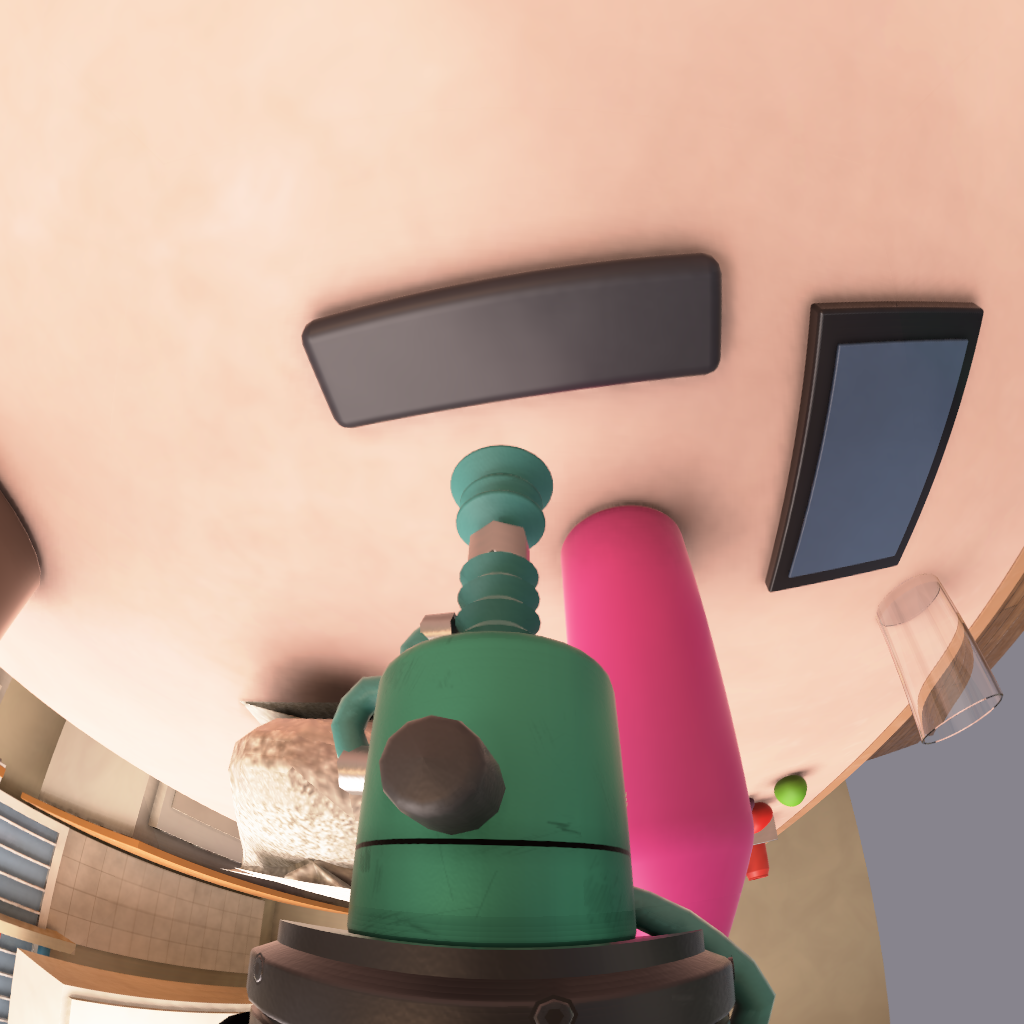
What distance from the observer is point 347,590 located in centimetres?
29.9

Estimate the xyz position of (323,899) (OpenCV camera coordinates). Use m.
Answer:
(-1.019, 2.096, 2.107)

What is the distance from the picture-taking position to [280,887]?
1827 millimetres

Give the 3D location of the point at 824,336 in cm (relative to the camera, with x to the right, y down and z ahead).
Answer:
(12.7, -7.1, 17.4)

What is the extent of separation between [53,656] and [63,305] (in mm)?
482

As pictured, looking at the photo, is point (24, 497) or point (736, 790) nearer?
point (736, 790)

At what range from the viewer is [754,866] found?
0.787 meters

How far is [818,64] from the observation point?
0.356ft

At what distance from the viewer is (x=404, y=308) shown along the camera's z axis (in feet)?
0.558

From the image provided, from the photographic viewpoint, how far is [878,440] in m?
0.205

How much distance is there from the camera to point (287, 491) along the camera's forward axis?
246 mm

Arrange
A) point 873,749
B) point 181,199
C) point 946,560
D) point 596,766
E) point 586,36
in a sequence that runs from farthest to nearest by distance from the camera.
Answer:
point 873,749, point 946,560, point 181,199, point 586,36, point 596,766

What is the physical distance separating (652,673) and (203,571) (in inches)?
10.88

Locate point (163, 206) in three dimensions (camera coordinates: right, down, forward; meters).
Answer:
(-0.137, -0.120, 0.144)

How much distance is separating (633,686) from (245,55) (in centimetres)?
26.8

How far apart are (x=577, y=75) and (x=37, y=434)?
1.088ft

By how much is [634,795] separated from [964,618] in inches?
16.98

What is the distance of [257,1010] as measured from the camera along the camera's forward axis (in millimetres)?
34

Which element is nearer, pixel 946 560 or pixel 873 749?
pixel 946 560

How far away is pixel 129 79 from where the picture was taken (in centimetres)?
10.5

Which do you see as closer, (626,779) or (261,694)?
(626,779)

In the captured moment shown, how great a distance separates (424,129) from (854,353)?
0.187m

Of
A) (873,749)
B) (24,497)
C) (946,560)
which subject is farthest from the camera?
(873,749)
